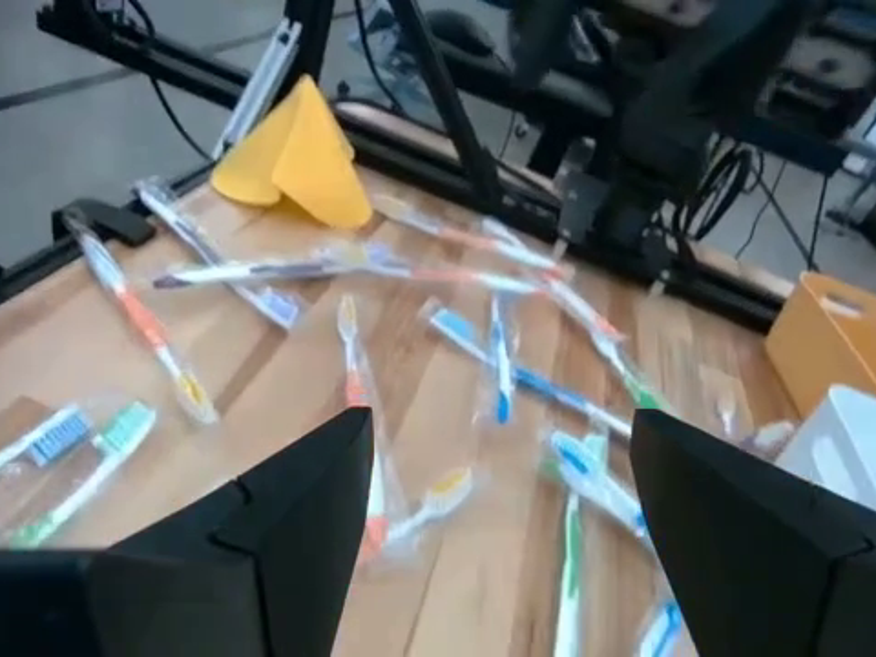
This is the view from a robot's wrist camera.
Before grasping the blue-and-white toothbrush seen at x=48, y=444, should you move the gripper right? no
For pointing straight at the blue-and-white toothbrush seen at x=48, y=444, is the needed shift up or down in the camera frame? down
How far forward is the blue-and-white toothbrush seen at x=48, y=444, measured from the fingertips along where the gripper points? approx. 135mm
